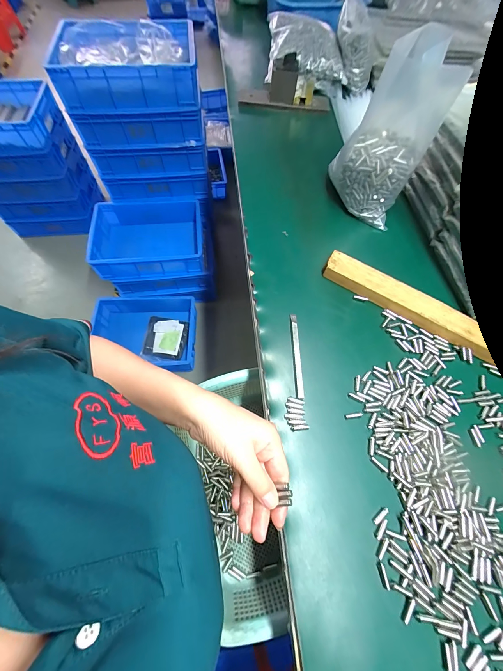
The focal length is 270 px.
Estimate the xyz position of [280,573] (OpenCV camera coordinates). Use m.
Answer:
(0.041, 0.333, 0.380)

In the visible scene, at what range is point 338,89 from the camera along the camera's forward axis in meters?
0.634

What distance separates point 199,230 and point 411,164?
859 mm

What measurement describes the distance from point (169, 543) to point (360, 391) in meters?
0.269

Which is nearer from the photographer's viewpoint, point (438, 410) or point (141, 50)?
point (438, 410)

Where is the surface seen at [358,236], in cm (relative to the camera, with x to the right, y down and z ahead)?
(19.3, -17.8, 48.9)

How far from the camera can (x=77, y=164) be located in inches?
50.24

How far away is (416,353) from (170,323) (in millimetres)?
987

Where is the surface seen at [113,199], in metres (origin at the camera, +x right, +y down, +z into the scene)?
(-0.543, -0.537, 1.071)

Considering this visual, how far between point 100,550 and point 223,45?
106.1 centimetres

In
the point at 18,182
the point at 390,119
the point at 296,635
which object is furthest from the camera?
the point at 18,182

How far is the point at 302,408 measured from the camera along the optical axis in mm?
339

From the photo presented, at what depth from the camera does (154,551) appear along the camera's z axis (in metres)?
0.173

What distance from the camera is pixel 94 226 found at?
3.443 ft

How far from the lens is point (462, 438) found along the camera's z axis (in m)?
0.334

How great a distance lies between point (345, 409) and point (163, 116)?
100.4cm

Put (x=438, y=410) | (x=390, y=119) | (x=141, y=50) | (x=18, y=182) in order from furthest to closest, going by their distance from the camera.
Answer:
(x=18, y=182) > (x=141, y=50) > (x=390, y=119) > (x=438, y=410)

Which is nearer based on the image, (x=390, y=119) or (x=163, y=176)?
(x=390, y=119)

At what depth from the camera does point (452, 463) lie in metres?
0.317

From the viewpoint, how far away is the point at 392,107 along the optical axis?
40.6 cm

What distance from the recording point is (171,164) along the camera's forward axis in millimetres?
987

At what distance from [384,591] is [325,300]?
33.9 cm

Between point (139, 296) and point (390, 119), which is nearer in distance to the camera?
point (390, 119)
